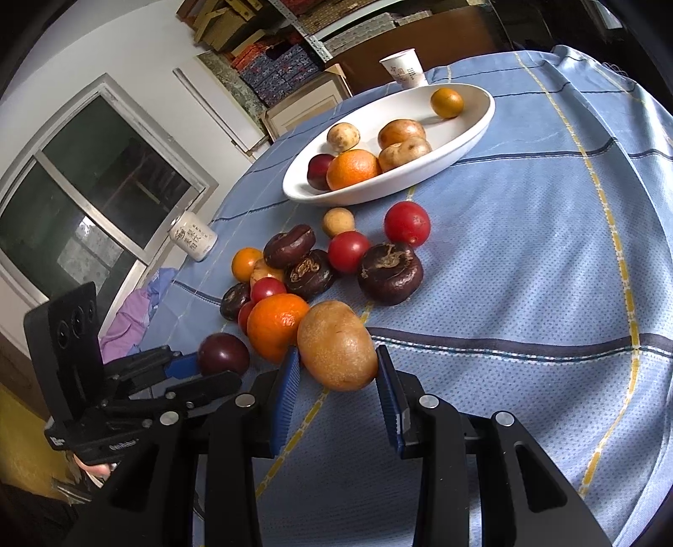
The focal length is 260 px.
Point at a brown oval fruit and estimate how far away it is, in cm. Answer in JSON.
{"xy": [335, 344], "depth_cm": 10.6}
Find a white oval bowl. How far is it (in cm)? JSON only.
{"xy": [478, 109], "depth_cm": 19.3}
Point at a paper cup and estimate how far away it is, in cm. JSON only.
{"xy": [412, 76], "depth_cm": 34.6}
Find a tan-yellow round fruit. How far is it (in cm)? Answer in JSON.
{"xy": [447, 103], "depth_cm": 21.4}
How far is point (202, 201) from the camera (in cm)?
130.8
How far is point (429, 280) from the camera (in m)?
0.148
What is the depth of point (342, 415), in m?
0.128
